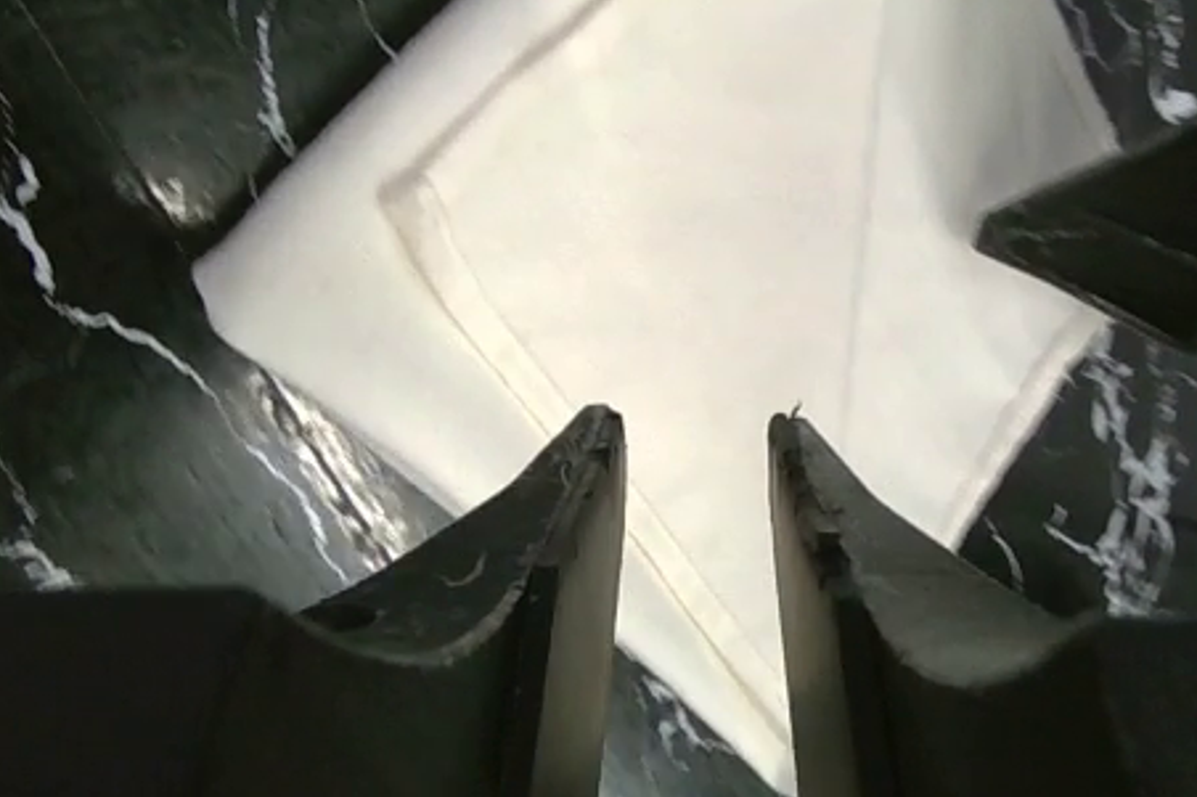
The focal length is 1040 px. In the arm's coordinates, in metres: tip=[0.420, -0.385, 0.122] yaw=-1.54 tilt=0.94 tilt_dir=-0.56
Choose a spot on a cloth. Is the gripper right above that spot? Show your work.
Cloth: pixel (673, 181)
Going straight down, the gripper lands at: (425, 336)
Gap right in the picture ≈ 0.065 m
Gap up in the picture ≈ 0.035 m
Picture right, in the arm's axes = (cos(yaw), sin(yaw)) = (cos(-1.54), sin(-1.54)) = (0.031, -1.000)
Picture up, in the arm's axes = (-sin(yaw), cos(yaw)) = (1.000, 0.031)
Move = gap right · picture right + gap up · picture up = 0.065 · (0.031, -1.000) + 0.035 · (1.000, 0.031) = (0.037, -0.064) m
Target = tip + move = (0.420, -0.385) + (0.037, -0.064) = (0.457, -0.449) m
Distance to move = √(0.037² + (-0.064)²) = 0.074 m
Lined up (within 0.02 m)? 0.074 ≥ 0.02, so no
